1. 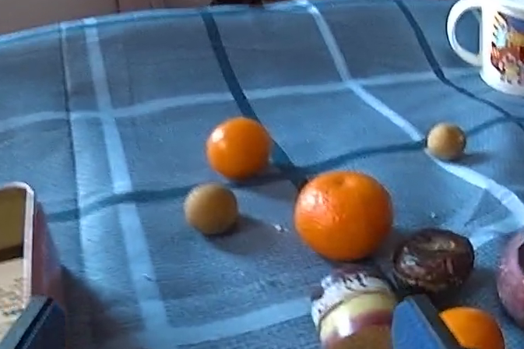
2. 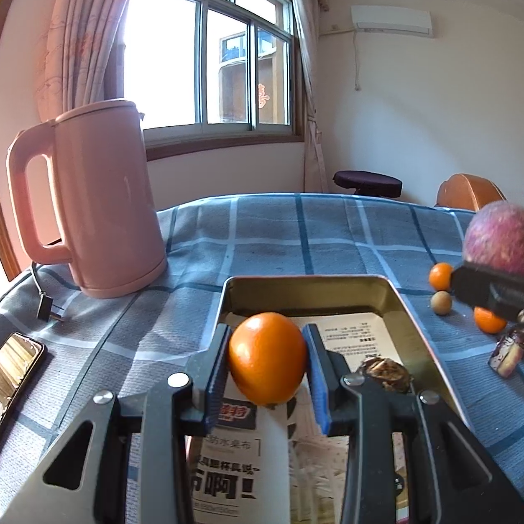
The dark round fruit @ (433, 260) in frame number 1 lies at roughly 19.0 cm from the camera.
